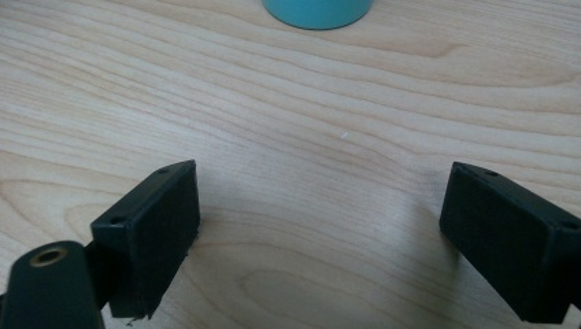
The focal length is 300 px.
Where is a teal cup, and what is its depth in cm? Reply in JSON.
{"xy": [307, 14], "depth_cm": 13.6}
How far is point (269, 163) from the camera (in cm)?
10.9
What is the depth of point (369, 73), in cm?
13.0
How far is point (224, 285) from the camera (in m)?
0.09
